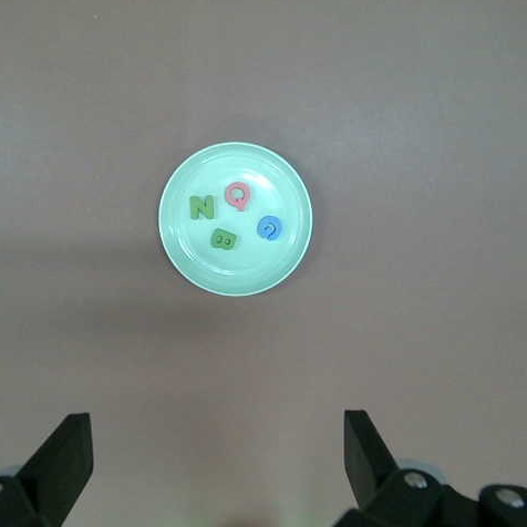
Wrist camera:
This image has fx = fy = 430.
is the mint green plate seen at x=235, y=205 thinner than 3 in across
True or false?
False
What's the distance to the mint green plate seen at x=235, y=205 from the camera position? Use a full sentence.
The estimated depth of the mint green plate seen at x=235, y=205 from the camera is 0.570 m.
